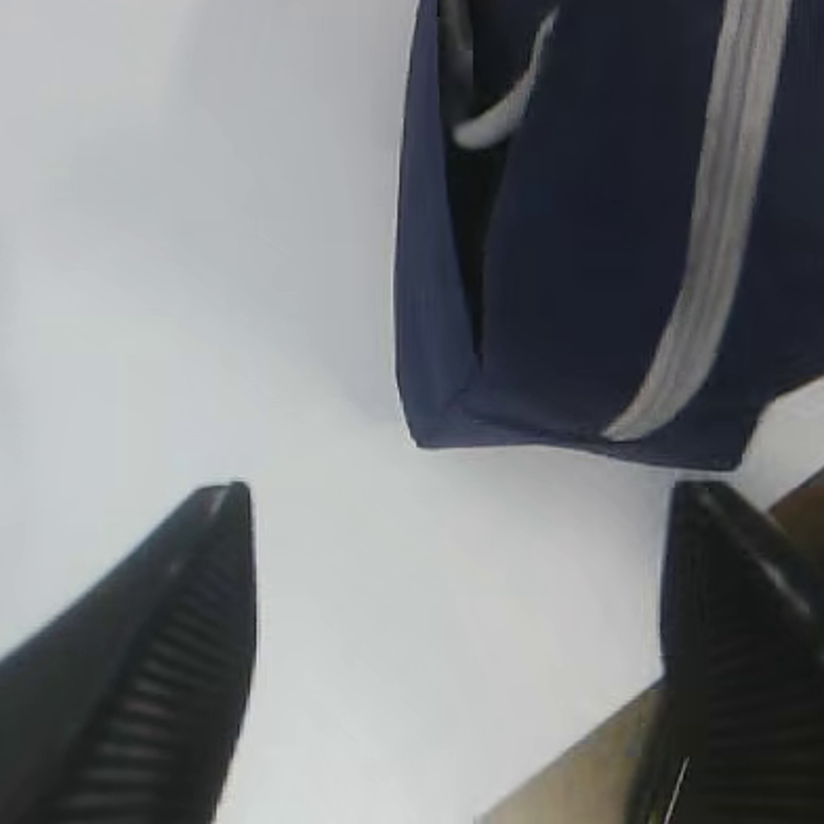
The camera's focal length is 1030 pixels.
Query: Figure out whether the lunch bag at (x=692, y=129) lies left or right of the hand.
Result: Right.
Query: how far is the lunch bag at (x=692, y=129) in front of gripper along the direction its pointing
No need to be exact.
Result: About 0.15 m.
